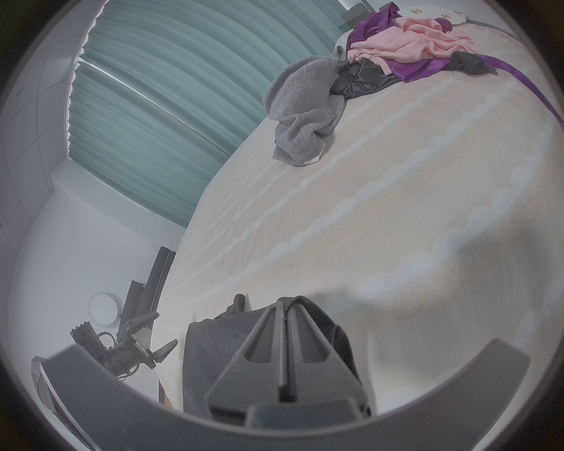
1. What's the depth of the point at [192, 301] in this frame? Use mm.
Roughly 318 mm from the viewpoint.
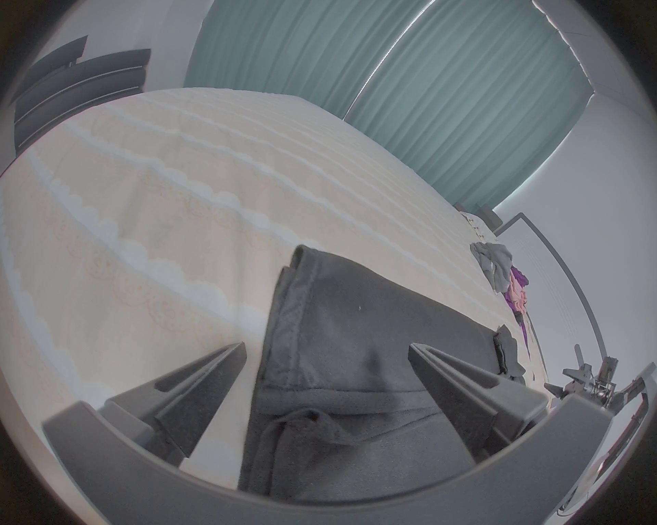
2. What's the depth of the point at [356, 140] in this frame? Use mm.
Roughly 624 mm from the viewpoint.
